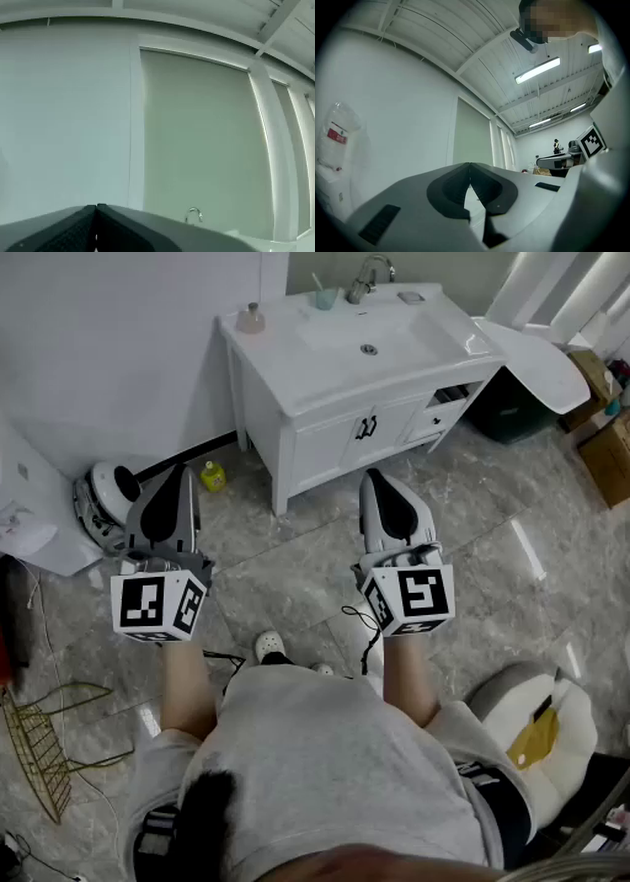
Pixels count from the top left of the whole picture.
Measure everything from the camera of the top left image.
### How far does the camera sit from the faucet @ column 193, row 216? Reply in plain English.
It's about 1207 millimeters away.

### How far does the camera sit from the spot at column 58, row 35? Reply in plain English.
Maybe 1137 millimeters.

### The spot at column 33, row 147 — depth? Reply in plain English.
Close to 749 millimeters.

### Distance from the spot at column 51, row 43 to the faucet @ column 193, row 216? Reply in plain English.
approx 1939 millimeters

### how far away is the spot at column 69, row 19 from the camera in this shot
Reply in plain English.
The spot at column 69, row 19 sits about 1254 millimeters away.

### Check if the spot at column 6, row 137 is closer to camera than the spot at column 51, row 43. Reply YES or NO.
YES

### How far into the scene is the spot at column 105, row 139, counting from the camera? Reply in plain English.
Maybe 954 millimeters.

